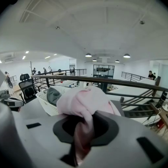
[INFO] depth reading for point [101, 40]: 2.86 m
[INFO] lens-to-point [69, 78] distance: 0.86 m
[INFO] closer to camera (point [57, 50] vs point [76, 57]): point [57, 50]
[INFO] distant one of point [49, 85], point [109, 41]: point [109, 41]
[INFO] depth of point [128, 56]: 2.60 m
